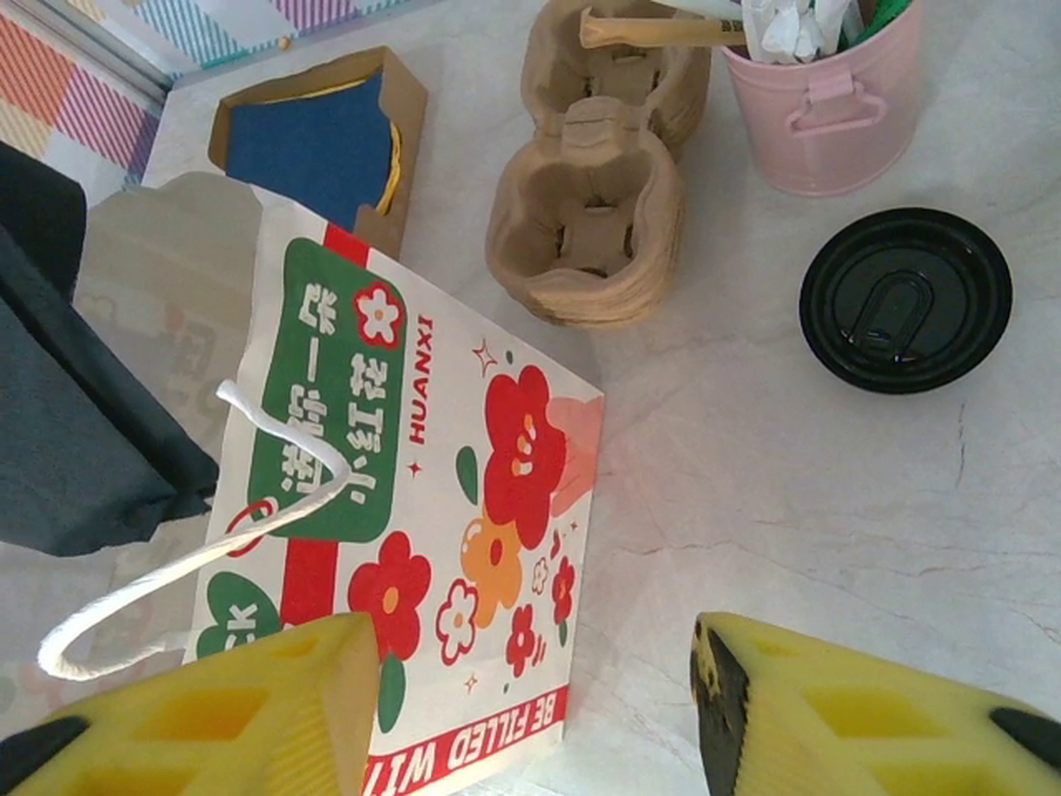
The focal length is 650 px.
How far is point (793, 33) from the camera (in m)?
0.242
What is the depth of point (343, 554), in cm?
20.9
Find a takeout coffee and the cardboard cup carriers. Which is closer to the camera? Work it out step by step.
Takeout coffee: at (907, 299), depth ≈ 32.7 cm
Cardboard cup carriers: at (589, 218), depth ≈ 40.4 cm
Depths: 32.7 < 40.4
Answer: takeout coffee
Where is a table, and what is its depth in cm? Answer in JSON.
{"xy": [746, 499], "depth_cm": 36.5}
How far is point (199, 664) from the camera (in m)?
0.074
